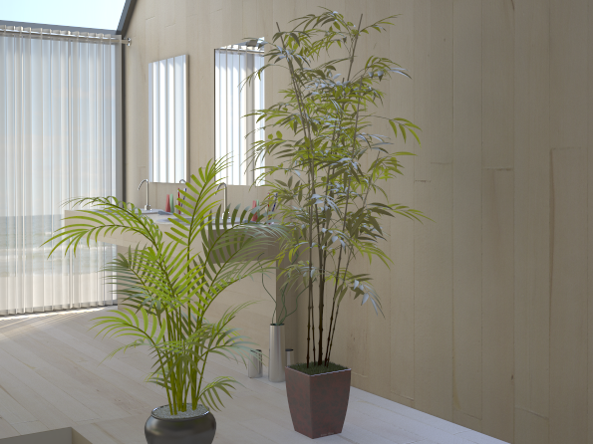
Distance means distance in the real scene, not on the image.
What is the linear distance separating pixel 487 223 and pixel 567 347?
2.00 feet

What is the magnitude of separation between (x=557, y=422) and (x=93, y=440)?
1833 millimetres

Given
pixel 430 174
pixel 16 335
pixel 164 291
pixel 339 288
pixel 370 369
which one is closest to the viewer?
pixel 164 291

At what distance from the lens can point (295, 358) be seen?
4881 millimetres

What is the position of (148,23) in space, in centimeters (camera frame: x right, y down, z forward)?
(-109, -147, 655)

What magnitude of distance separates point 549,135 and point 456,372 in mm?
1125

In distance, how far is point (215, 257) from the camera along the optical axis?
341cm

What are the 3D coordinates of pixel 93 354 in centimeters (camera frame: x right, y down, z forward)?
(-118, 77, 528)

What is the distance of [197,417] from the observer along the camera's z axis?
3.23m

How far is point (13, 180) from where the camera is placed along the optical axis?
649 centimetres

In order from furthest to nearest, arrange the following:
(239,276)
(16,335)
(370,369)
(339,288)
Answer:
(16,335) > (370,369) > (339,288) > (239,276)

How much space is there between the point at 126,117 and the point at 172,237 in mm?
4020

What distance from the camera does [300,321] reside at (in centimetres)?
485

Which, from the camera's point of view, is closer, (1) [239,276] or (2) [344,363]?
(1) [239,276]

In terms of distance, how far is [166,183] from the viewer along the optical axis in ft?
20.8

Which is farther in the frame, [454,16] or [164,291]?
[454,16]

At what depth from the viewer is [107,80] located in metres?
6.82

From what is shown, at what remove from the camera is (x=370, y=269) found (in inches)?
168

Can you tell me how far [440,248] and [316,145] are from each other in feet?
2.40

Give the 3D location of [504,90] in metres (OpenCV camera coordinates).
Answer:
(0.83, -0.52, 3.44)

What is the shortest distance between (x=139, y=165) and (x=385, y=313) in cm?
318

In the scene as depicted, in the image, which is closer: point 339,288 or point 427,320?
point 339,288

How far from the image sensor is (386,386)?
4200mm
